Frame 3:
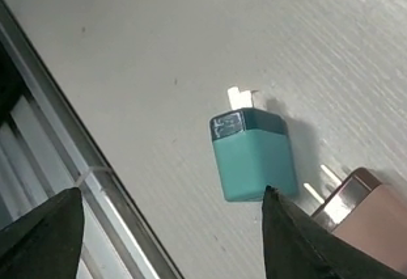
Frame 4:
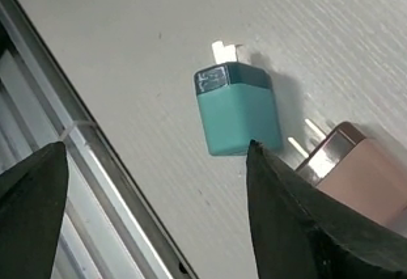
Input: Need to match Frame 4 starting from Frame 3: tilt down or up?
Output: Down
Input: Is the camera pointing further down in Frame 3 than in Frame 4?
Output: No
